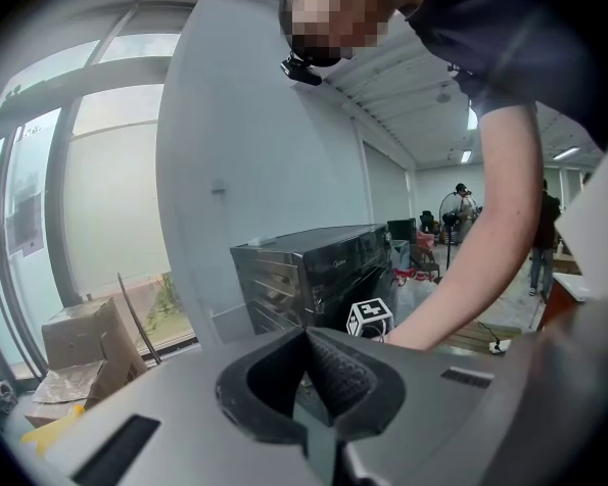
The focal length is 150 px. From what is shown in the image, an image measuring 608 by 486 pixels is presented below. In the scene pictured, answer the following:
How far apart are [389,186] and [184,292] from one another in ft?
13.484

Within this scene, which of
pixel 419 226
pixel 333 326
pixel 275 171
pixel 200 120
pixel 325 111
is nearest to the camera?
pixel 333 326

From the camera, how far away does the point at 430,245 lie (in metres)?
3.098

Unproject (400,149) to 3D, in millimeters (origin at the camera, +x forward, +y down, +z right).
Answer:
(3329, -2453, 2486)

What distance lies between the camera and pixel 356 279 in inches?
16.48

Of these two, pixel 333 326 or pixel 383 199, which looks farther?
pixel 383 199

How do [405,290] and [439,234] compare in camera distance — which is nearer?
[405,290]

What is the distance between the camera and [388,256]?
61.1 cm

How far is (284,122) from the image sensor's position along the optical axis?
1209mm

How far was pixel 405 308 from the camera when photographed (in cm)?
75.8

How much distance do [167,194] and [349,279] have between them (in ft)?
3.338

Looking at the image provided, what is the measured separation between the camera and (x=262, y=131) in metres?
1.073

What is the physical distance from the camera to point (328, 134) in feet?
5.284

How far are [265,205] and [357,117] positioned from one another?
227.2 centimetres

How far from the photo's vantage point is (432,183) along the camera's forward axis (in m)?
4.511

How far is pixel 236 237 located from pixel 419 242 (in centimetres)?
381.2

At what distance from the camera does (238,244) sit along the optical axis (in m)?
1.003

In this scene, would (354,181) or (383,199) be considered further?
(383,199)

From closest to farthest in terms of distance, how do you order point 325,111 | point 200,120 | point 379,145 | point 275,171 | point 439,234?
point 200,120 → point 275,171 → point 325,111 → point 379,145 → point 439,234

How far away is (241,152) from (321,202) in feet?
2.839

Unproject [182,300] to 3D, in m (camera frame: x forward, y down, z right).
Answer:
(0.750, 0.341, -0.730)

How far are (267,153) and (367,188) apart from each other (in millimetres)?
1633

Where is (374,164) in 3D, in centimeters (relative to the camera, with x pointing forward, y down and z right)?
(276.7, -156.8, 140.0)
